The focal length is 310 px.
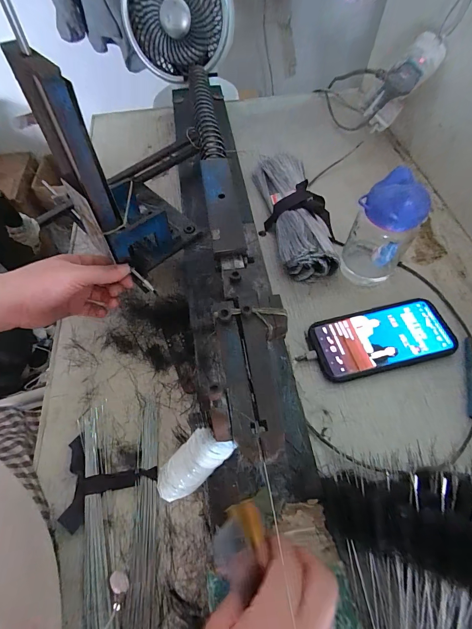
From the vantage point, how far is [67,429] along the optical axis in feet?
1.14

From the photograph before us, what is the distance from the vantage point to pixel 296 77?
3.938ft

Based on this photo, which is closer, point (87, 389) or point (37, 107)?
point (37, 107)

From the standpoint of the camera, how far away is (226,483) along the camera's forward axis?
27.6cm

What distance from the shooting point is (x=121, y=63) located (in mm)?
988

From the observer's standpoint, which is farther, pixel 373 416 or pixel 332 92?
pixel 332 92

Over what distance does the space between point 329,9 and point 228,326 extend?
1.18m

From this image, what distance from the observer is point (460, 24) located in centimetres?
41.1

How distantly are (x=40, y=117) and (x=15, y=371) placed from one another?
57.1 centimetres

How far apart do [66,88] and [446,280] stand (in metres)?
0.48

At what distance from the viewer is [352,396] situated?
0.35 m

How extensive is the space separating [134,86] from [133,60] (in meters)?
0.09

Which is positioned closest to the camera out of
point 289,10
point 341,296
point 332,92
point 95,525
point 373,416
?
point 95,525

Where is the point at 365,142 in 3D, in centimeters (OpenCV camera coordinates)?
(22.9, -30.2, 54.6)

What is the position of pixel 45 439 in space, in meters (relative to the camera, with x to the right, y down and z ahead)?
(-0.209, 0.137, 0.340)

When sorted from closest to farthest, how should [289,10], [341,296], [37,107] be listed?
1. [37,107]
2. [341,296]
3. [289,10]

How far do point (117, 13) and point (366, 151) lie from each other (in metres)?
0.85

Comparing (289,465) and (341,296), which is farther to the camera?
(341,296)

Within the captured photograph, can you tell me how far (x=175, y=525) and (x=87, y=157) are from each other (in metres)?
0.35

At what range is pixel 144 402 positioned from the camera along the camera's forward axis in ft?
1.18

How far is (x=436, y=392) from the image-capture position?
0.35 m

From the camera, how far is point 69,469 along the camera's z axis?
0.32m

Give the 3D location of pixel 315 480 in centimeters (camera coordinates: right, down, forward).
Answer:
(7.0, 14.6, 27.3)
